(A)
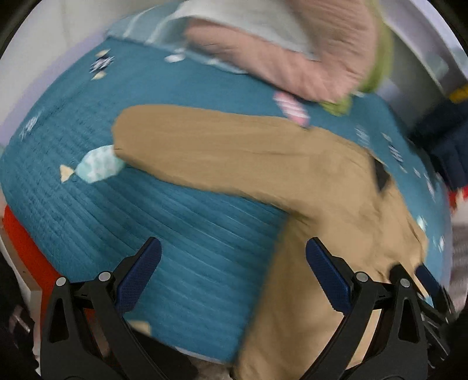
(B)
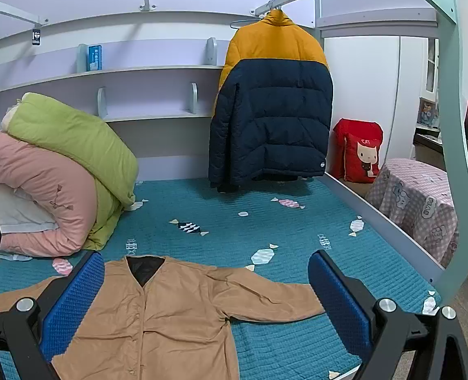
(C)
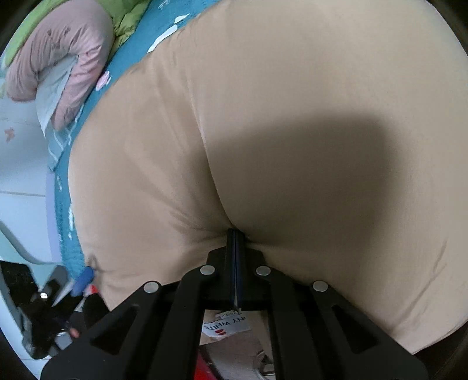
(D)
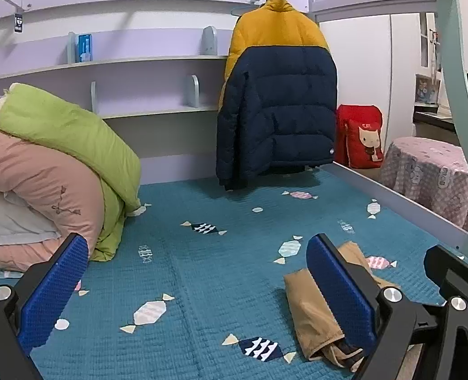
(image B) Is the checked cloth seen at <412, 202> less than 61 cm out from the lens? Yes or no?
no
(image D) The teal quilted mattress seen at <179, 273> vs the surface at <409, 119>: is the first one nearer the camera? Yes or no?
yes
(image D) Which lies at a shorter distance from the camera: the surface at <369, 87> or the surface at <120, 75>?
the surface at <120, 75>
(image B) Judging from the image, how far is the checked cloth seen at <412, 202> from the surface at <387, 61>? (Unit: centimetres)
132.4 cm
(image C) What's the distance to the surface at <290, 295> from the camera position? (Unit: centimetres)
6.1 cm
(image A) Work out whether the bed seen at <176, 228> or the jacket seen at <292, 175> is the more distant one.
the jacket
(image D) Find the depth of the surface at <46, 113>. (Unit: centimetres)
78.4 cm
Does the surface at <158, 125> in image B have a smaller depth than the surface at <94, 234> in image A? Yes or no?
no
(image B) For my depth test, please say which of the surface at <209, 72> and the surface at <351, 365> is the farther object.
the surface at <209, 72>
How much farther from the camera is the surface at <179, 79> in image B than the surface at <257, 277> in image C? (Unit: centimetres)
115.7 cm
